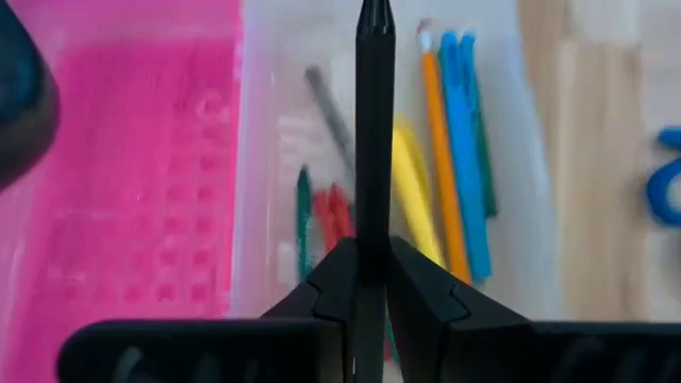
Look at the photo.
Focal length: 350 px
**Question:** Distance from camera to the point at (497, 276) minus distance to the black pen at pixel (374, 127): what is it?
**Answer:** Estimated 8.5 cm.

